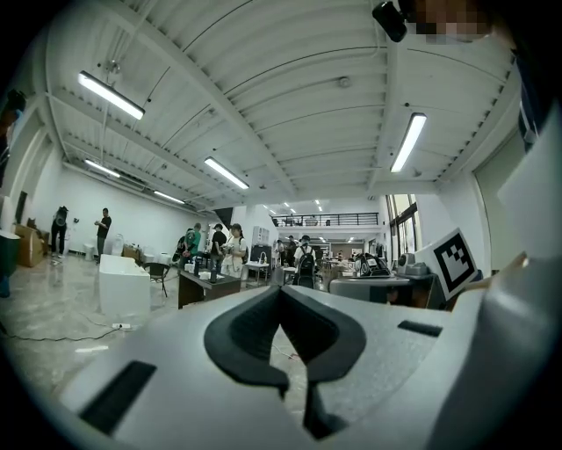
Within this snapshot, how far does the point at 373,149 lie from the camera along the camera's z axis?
6.025 ft

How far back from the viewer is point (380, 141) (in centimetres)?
154.4

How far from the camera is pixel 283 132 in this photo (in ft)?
5.892

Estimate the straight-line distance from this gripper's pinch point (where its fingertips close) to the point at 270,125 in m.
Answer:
2.146

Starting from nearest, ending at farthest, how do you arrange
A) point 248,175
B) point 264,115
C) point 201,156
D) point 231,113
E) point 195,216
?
1. point 231,113
2. point 264,115
3. point 201,156
4. point 248,175
5. point 195,216

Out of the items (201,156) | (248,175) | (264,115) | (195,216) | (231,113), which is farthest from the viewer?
(195,216)

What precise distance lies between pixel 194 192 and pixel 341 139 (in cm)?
469.7

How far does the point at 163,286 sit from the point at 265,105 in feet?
11.685

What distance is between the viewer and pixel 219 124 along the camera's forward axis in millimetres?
1631

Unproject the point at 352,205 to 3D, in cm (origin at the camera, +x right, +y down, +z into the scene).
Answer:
(308.9, -69.1, 507.2)

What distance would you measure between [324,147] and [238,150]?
60.64 inches

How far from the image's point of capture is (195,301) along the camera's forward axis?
5.492 ft

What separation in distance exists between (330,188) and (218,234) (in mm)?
3307

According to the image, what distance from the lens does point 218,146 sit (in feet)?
6.899

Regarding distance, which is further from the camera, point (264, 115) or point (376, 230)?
point (376, 230)

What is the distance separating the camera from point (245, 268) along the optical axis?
367.4cm

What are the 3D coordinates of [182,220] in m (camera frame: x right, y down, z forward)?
(-3.751, -0.063, 4.524)

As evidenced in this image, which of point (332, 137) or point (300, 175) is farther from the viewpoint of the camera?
point (300, 175)

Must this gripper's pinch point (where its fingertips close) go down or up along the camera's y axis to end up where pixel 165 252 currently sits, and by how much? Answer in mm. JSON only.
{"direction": "down", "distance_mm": 1108}

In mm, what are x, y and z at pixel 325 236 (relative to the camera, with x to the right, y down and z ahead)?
(1957, 628, 5318)

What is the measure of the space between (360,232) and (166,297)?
6.566 meters

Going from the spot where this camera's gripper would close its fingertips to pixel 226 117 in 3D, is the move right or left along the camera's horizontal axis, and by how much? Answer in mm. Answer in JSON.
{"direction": "left", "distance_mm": 645}

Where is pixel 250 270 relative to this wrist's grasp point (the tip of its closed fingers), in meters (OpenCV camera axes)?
(-0.839, 1.410, 3.706)

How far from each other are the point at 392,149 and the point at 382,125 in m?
0.682

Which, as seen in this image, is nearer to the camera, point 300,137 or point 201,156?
point 300,137

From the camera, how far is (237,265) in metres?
2.268

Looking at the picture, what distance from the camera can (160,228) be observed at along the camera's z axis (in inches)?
150.09
